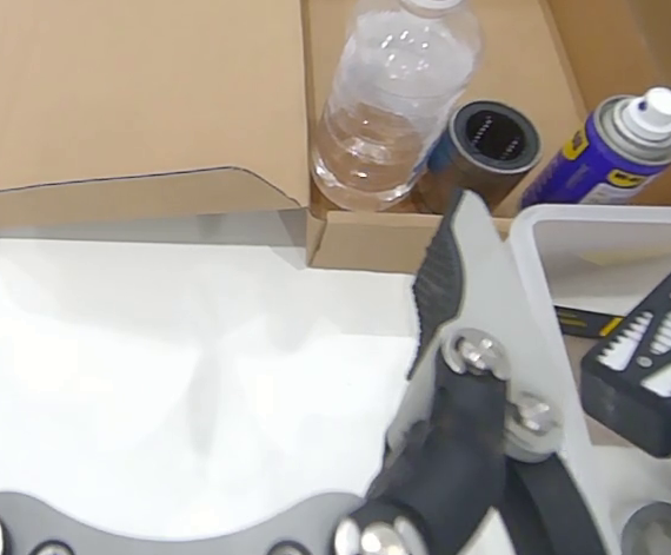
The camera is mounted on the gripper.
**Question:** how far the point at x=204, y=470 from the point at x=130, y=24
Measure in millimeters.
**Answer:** 300 mm.

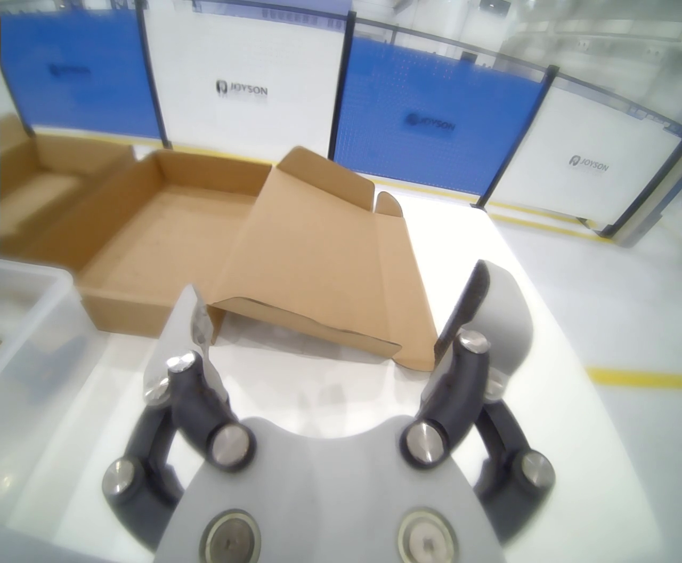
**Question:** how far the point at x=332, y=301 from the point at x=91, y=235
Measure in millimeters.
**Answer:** 336 mm.

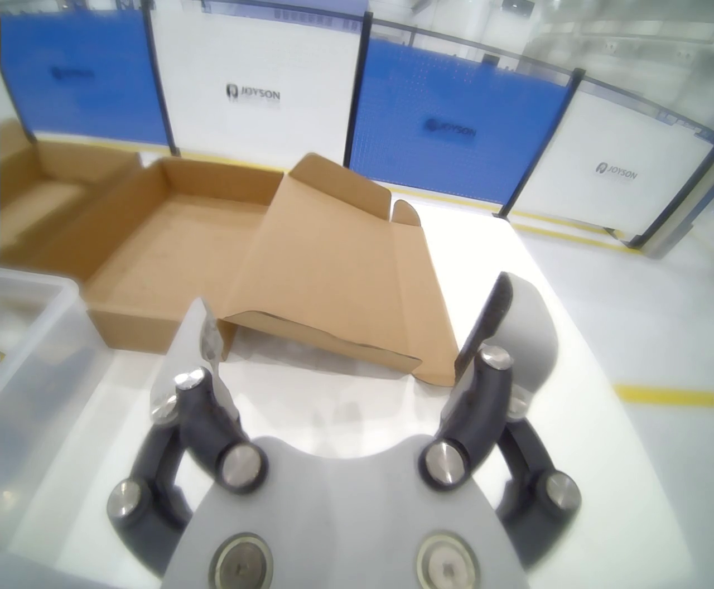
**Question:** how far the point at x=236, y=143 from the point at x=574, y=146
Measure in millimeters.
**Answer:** 2757 mm.

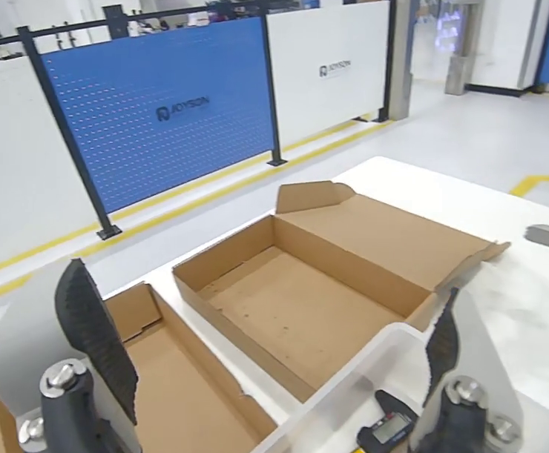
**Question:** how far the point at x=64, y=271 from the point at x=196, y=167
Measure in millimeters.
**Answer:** 2662 mm.

